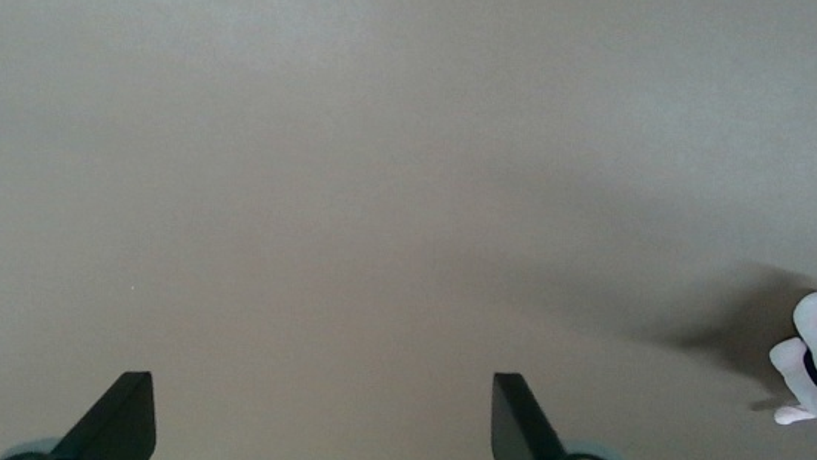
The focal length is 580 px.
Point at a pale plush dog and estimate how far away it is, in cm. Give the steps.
Position in the image: (805, 368)
Opposite edges: (799, 301), (799, 420)
Apparent span = 420 - 301 = 119 px
Real span ≈ 12.6 cm
Distance = focal length * real span / apparent span = 580 * 12.6 / 119 = 61.4 cm
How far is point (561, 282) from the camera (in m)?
0.603
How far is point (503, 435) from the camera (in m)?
0.139
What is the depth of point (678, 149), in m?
0.566
